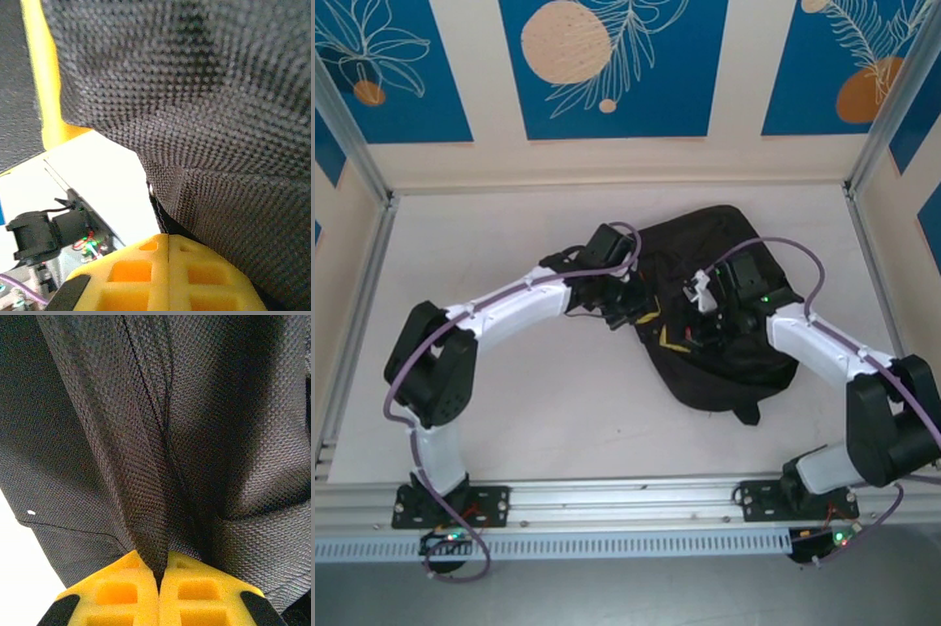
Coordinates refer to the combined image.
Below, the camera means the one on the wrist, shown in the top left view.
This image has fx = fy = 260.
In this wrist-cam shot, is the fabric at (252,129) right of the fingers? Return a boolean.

true

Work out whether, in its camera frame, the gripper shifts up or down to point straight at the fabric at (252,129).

up

